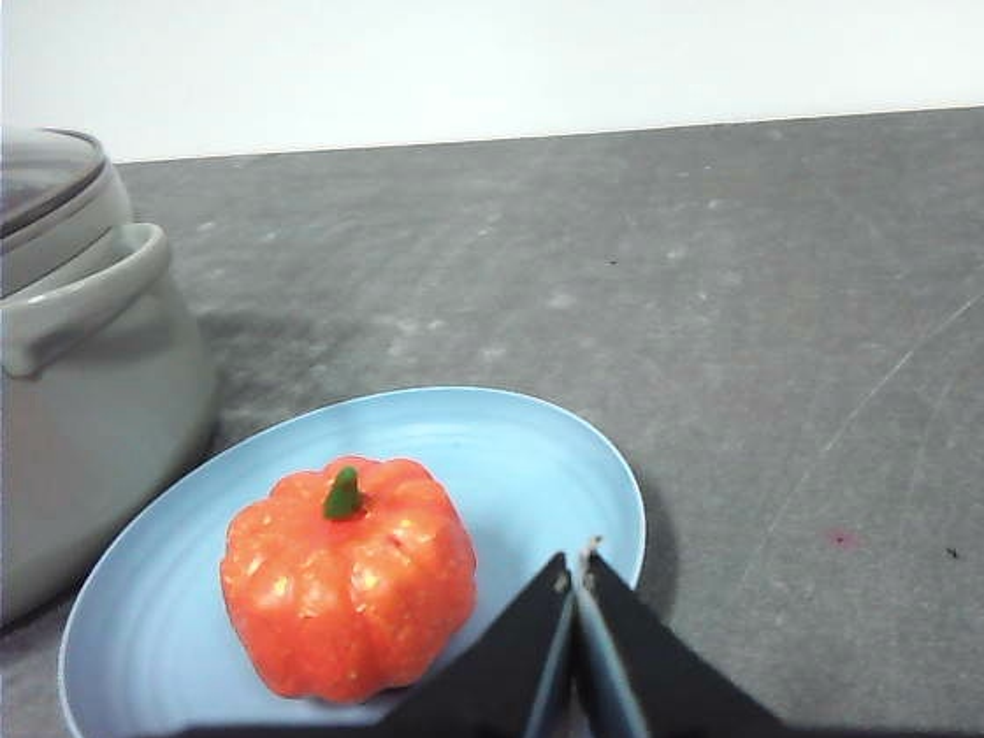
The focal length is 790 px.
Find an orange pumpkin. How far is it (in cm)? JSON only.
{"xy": [345, 570], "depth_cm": 22.8}
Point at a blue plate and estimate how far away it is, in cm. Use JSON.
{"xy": [153, 663], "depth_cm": 27.1}
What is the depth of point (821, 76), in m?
0.685
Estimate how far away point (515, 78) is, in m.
0.739
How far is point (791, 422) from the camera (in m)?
0.347
